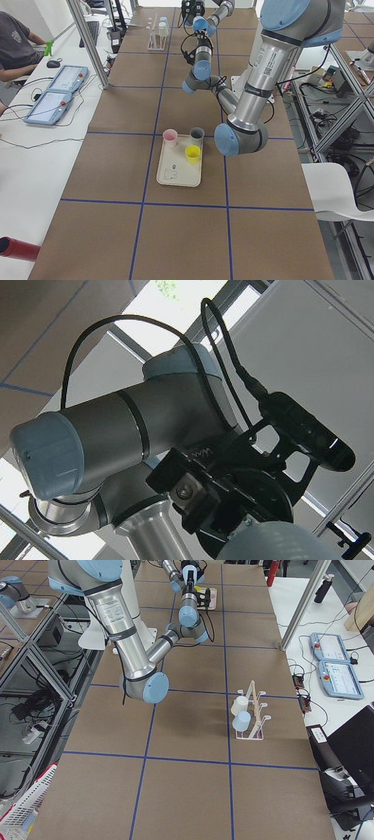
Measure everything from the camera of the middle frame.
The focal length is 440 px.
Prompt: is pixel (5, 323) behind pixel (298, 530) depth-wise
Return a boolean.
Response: true

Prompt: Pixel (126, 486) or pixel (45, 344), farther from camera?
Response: pixel (45, 344)

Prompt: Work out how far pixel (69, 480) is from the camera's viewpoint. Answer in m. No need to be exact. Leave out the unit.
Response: 0.42

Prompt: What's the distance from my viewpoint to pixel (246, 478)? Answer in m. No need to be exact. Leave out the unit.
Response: 0.36

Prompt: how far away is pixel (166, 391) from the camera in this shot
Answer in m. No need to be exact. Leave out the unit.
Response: 0.47

